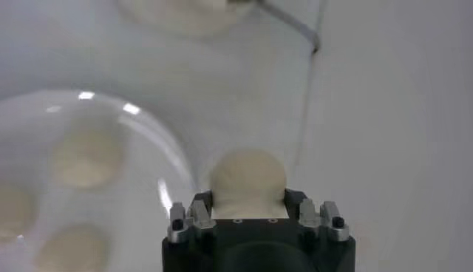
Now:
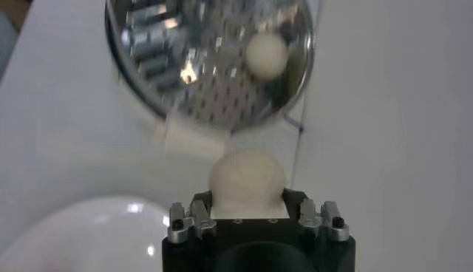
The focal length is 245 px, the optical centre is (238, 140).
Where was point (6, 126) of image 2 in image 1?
out of view
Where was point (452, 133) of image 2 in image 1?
out of view
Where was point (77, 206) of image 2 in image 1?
[35, 97]
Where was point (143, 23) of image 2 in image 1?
out of view
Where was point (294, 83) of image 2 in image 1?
out of view
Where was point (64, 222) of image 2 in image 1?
[19, 118]
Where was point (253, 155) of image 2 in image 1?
moved
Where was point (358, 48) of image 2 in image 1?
out of view
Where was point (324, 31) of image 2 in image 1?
out of view
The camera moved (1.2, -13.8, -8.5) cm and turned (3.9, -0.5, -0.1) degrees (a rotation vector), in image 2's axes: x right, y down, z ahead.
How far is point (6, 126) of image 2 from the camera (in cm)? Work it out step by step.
In image 1: out of view, so can't triangulate
Estimated depth ≈ 37.0 cm
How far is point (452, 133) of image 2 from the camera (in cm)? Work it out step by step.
In image 1: out of view, so can't triangulate
Estimated depth ≈ 36.2 cm
